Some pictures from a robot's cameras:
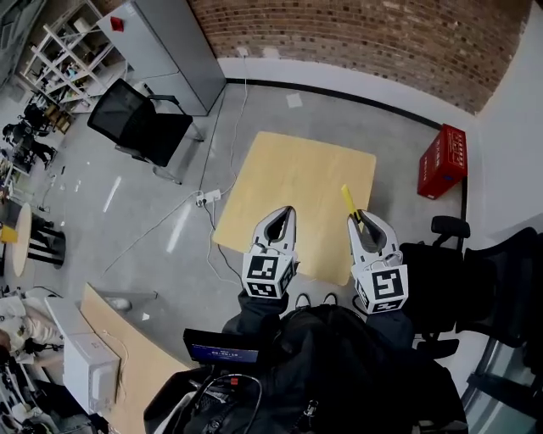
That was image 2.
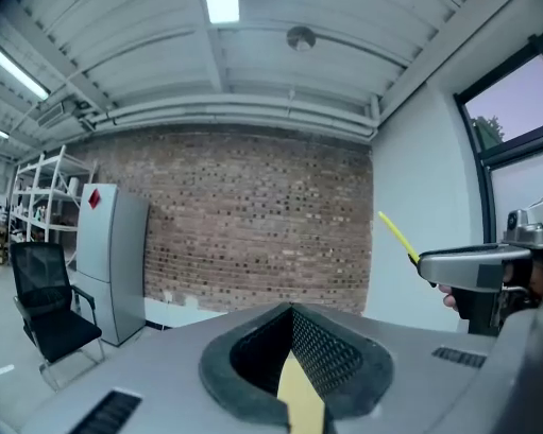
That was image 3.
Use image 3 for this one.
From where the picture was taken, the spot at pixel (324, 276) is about 1.56 meters away.
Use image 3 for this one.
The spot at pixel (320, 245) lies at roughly 1.60 meters from the camera.
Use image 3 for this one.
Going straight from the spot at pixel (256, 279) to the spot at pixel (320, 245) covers 0.75 meters.
